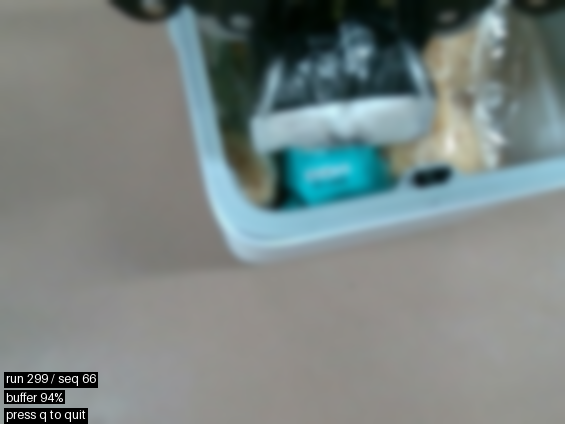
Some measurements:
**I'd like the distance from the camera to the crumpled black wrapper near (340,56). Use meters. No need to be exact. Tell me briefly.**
Depth: 0.14 m.

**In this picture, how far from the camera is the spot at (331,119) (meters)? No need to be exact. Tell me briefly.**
Depth: 0.15 m.

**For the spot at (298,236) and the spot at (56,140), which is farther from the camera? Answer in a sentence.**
The spot at (56,140), it's more distant.

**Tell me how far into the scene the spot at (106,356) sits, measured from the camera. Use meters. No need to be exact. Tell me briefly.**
0.26 m from the camera.

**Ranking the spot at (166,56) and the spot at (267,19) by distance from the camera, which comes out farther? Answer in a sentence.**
The farther one is the spot at (166,56).

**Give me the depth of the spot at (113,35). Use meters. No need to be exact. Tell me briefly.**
Roughly 0.29 m.

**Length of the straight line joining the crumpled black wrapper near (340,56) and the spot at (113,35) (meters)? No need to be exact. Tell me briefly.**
~0.19 m

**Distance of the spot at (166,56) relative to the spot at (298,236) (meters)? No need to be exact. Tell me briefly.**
About 0.18 m.

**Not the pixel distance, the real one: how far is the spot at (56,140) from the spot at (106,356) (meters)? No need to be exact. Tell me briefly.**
Close to 0.12 m.

